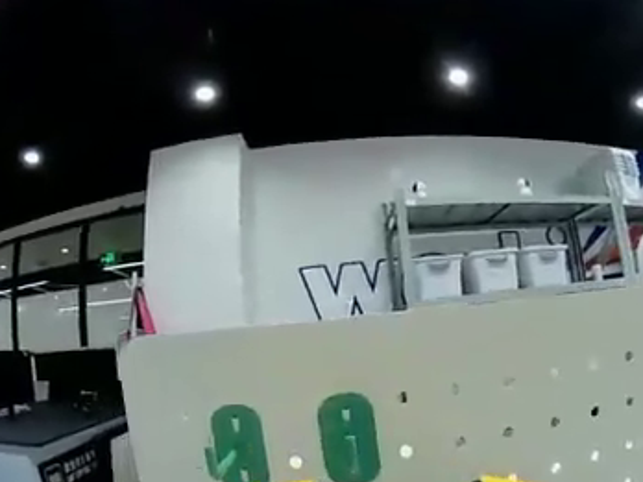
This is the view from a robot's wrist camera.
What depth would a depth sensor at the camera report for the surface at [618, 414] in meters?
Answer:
About 0.15 metres from the camera.
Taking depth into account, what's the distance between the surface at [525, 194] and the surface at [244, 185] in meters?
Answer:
My estimate is 1.85 metres.
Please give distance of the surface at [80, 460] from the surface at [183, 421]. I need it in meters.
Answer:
Roughly 2.07 metres.
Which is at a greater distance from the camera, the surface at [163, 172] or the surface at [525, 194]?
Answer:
The surface at [163, 172], by depth.
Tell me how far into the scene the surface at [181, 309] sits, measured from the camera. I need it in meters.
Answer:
2.37 metres or so.
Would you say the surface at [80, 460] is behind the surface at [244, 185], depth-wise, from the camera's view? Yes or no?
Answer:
No.
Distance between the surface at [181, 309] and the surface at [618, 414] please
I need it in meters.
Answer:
That's roughly 2.49 metres.
